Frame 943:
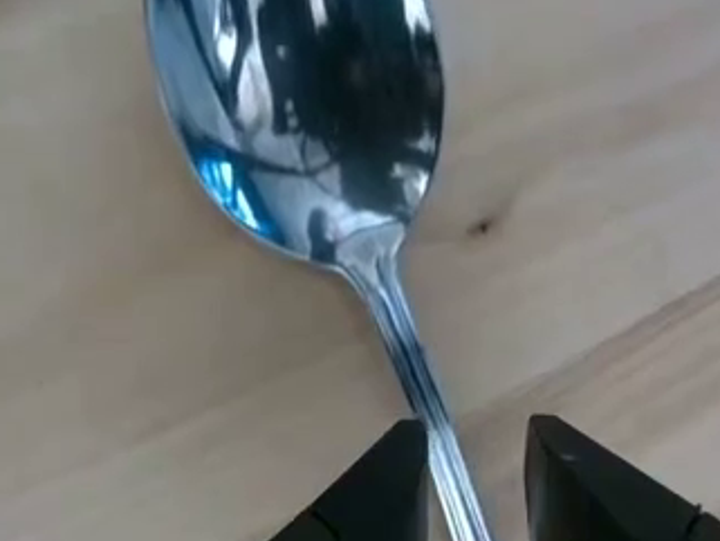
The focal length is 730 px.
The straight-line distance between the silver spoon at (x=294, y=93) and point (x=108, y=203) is 3.4 centimeters.
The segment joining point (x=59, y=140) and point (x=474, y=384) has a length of 8.3 centimeters.
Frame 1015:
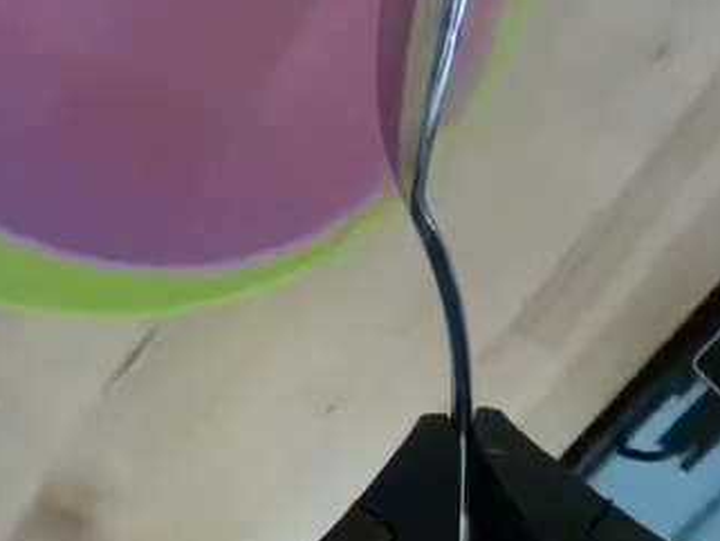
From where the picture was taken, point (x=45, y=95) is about 23.1 centimeters away.
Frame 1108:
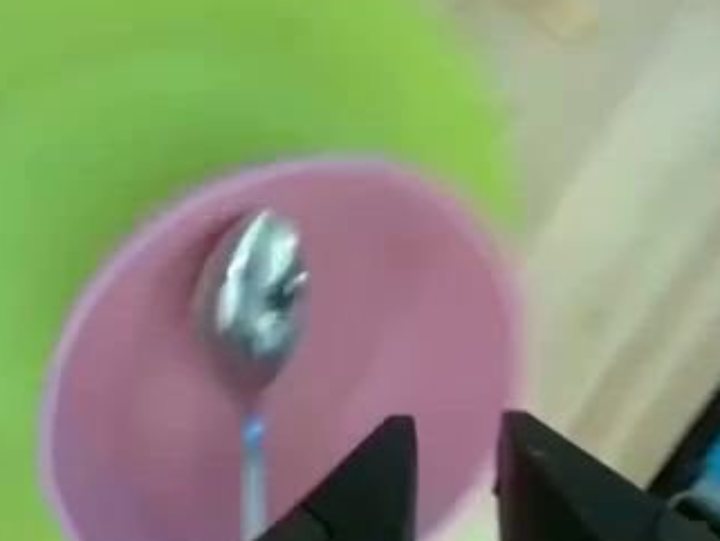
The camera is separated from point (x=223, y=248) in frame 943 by 12.3 centimeters.
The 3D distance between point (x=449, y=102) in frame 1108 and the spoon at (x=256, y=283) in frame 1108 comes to 9.8 centimeters.
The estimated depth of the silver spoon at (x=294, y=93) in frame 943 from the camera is 11.4 centimeters.
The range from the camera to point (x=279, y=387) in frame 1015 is 32.1 centimeters.
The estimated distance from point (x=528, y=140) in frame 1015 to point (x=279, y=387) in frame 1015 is 15.0 centimeters.
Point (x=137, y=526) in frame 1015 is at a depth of 33.4 centimeters.
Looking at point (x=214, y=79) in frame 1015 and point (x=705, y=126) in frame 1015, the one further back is point (x=705, y=126) in frame 1015.
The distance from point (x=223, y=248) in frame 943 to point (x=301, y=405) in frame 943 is 3.1 centimeters.
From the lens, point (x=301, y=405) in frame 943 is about 13.0 centimeters away.
